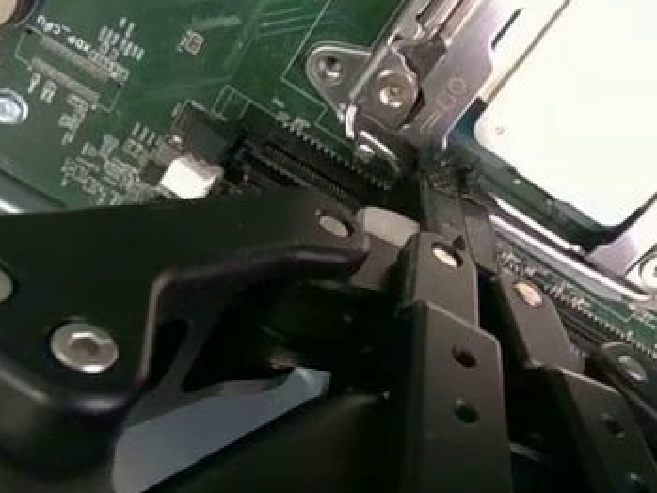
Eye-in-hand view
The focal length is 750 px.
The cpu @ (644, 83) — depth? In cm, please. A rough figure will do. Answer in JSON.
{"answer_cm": 13}
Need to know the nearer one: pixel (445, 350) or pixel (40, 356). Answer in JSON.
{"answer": "pixel (40, 356)"}
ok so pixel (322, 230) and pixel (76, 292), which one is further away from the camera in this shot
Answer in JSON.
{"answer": "pixel (322, 230)"}
